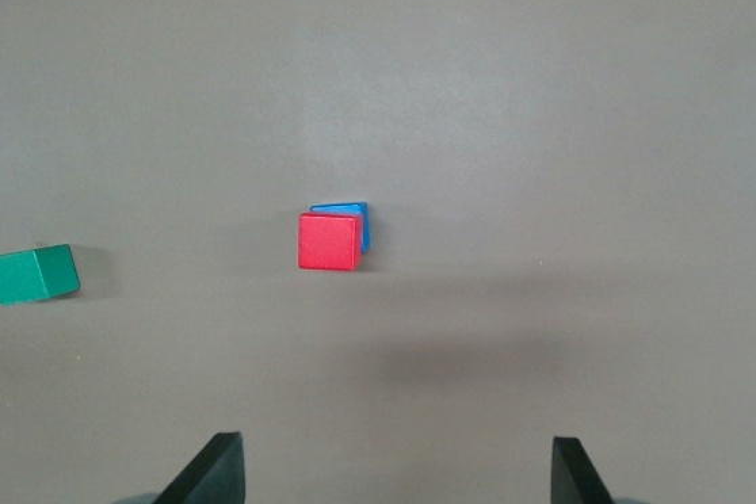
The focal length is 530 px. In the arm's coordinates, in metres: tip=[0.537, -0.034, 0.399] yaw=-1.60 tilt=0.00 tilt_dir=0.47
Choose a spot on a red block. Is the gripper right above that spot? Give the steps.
Red block: at (329, 237)
Going straight down, the gripper lands at: (423, 269)
Error right in the image ≈ -0.079 m
Error up in the image ≈ 0.044 m
Image right, in the arm's axes = (cos(yaw), sin(yaw)) = (cos(-1.60), sin(-1.60)) = (-0.029, -1.000)
Image up, in the arm's axes = (-sin(yaw), cos(yaw)) = (1.000, -0.029)
Move = error right × image right + error up × image up = -0.079 × (-0.029, -1.000) + 0.044 × (1.000, -0.029) = (0.046, 0.078) m
New position = tip + move = (0.537, -0.034) + (0.046, 0.078) = (0.583, 0.044) m
Distance to move = √(0.046² + 0.078²) = 0.091 m
Lined up (within 0.02 m)? 0.091 ≥ 0.02, so no
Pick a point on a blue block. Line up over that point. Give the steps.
Blue block: at (335, 207)
Going straight down, the gripper lands at: (423, 269)
Error right in the image ≈ -0.083 m
Error up in the image ≈ 0.069 m
Image right, in the arm's axes = (cos(yaw), sin(yaw)) = (cos(-1.60), sin(-1.60)) = (-0.029, -1.000)
Image up, in the arm's axes = (-sin(yaw), cos(yaw)) = (1.000, -0.029)
Move = error right × image right + error up × image up = -0.083 × (-0.029, -1.000) + 0.069 × (1.000, -0.029) = (0.071, 0.081) m
New position = tip + move = (0.537, -0.034) + (0.071, 0.081) = (0.608, 0.047) m
Distance to move = √(0.071² + 0.081²) = 0.108 m
Already lined up (within 0.02 m)? 0.108 ≥ 0.02, so no
